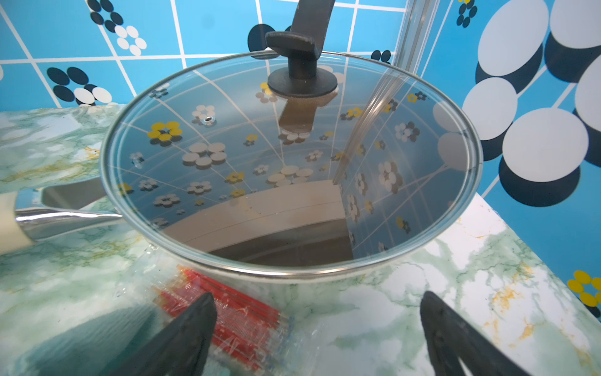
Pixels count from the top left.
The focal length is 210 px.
How far is the pale mint cloth located at 81,342 from the end of the gripper fingers? (Unit: centimeters) Answer in JSON.
Answer:
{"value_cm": 17.6}
